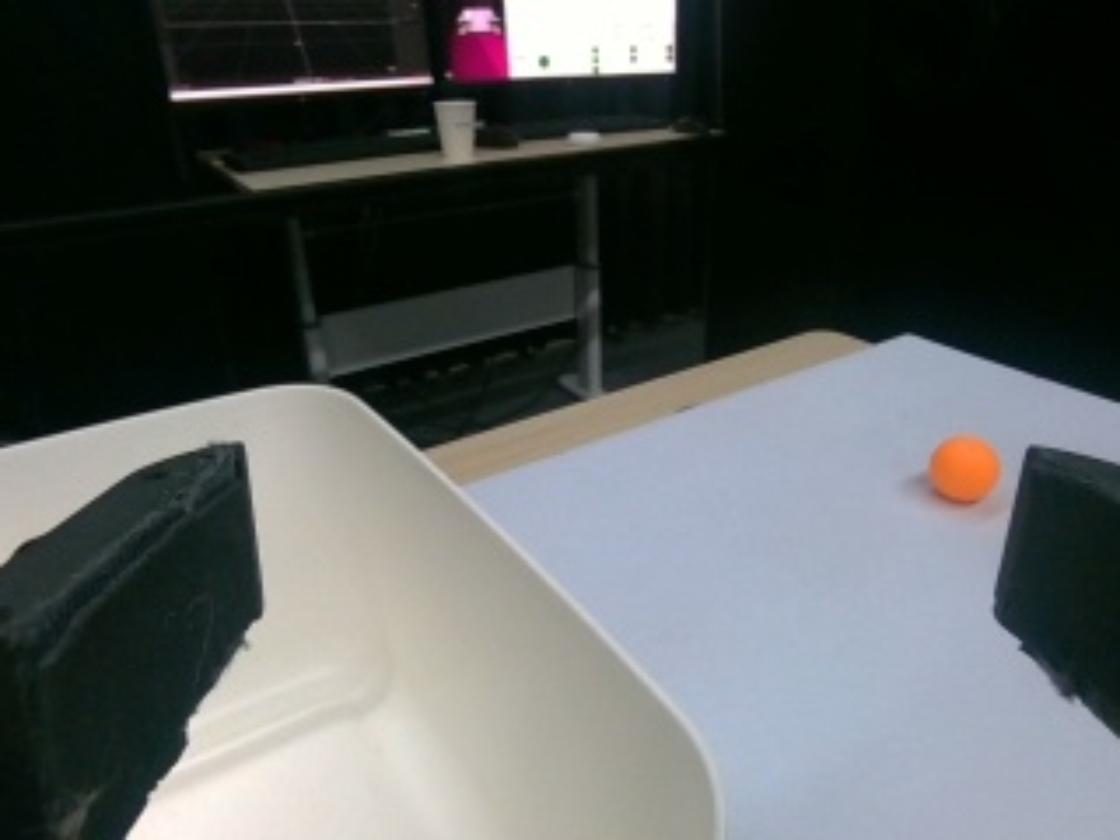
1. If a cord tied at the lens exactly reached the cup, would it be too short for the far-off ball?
No.
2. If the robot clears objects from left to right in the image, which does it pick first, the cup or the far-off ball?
The cup.
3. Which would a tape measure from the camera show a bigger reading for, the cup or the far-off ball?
The cup.
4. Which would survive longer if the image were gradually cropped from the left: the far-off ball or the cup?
The far-off ball.
